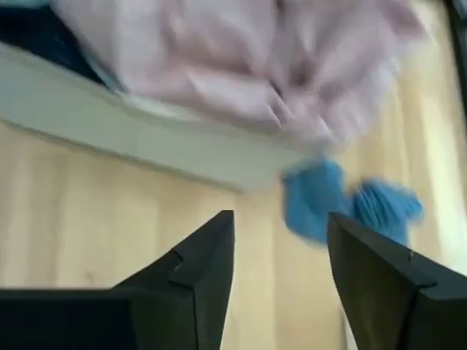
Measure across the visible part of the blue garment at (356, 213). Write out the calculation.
Real size ≈ 17.5 cm
Opposite edges: (285, 186), (407, 233)
Size in the image = sqrt((407 - 285)^2 + (233 - 186)^2) = 131 px
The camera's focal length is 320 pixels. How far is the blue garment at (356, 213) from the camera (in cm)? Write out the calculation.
Distance from the camera = focal length * real size / size in the image = 320 * 17.5 / 131 = 42.7 cm
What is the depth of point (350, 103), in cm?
24.6
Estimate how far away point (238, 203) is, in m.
0.386
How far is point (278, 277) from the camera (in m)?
0.388
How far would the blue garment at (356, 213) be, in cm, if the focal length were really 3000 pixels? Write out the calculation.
Distance from the camera = focal length * real size / size in the image = 3000 * 17.5 / 131 = 400.8 cm
